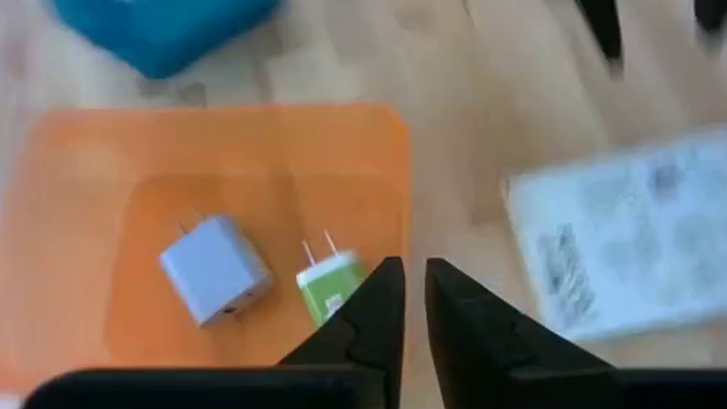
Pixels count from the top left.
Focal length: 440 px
Report the depth value at the small green-and-white plug @ <329, 281>.
Approximately 203 millimeters.
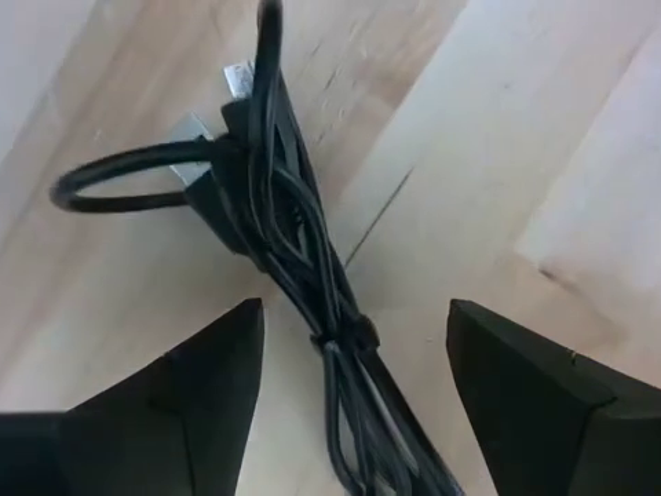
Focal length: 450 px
Report the depth value at the spot at <338, 327>.
Approximately 97 millimeters.
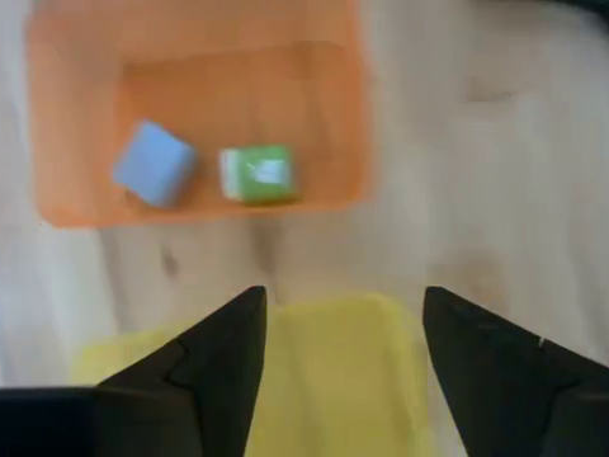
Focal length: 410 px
Report the depth value at the green cube @ <258, 174>.
Approximately 241 millimeters.
